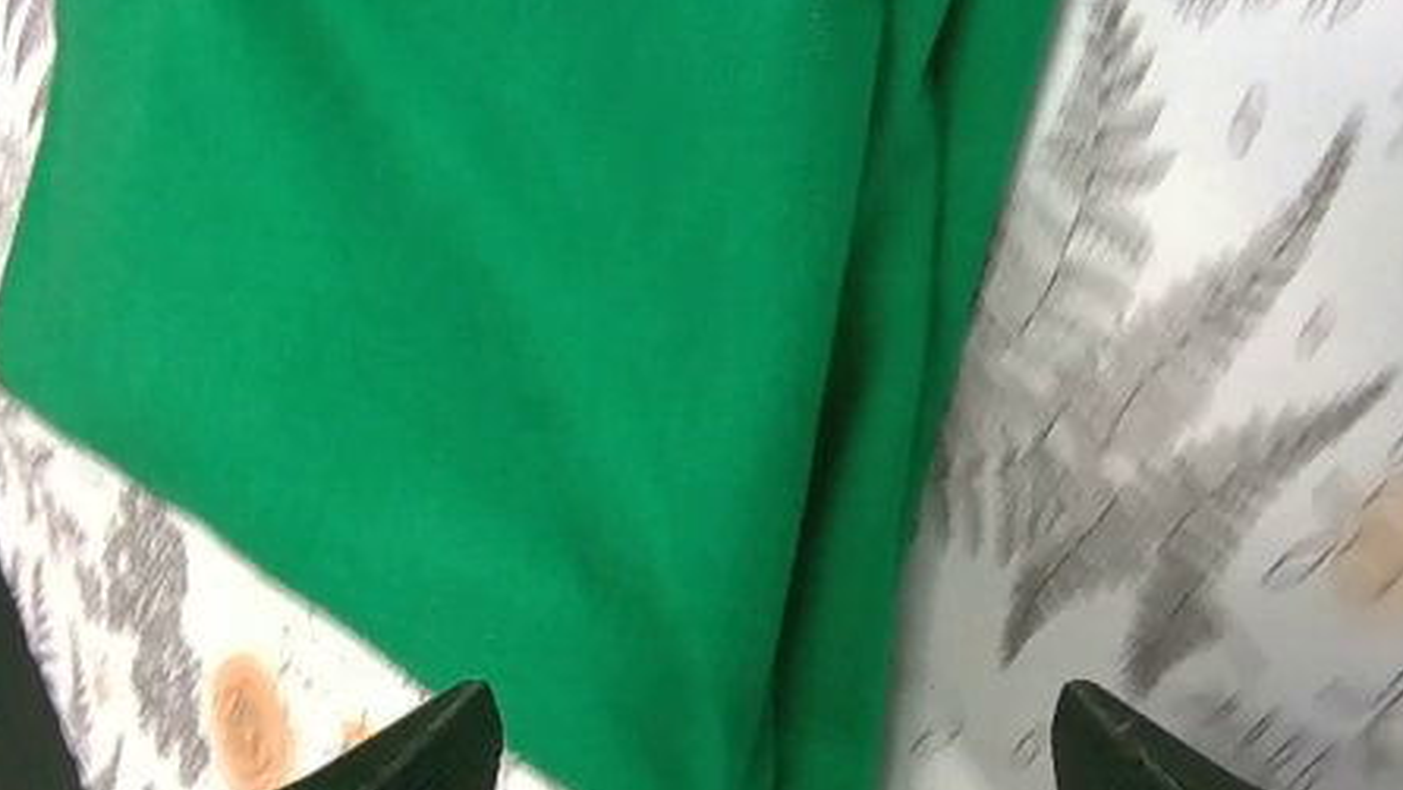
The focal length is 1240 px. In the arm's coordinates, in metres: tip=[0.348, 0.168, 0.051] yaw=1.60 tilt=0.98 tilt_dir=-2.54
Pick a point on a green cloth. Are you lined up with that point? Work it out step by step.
Green cloth: pixel (526, 158)
Spot straight below the gripper: (896, 677)
Gap right in the picture ≈ -0.059 m
Gap up in the picture ≈ 0.075 m
Picture right, in the arm's axes = (cos(yaw), sin(yaw)) = (cos(1.60), sin(1.60)) = (-0.029, 1.000)
Picture up, in the arm's axes = (-sin(yaw), cos(yaw)) = (-1.000, -0.029)
Move = gap right × picture right + gap up × picture up = -0.059 × (-0.029, 1.000) + 0.075 × (-1.000, -0.029) = (-0.073, -0.061) m
New position = tip + move = (0.348, 0.168) + (-0.073, -0.061) = (0.275, 0.107) m
Length of the move = √((-0.073)² + (-0.061)²) = 0.095 m
Lined up (within 0.02 m)? 0.095 ≥ 0.02, so no
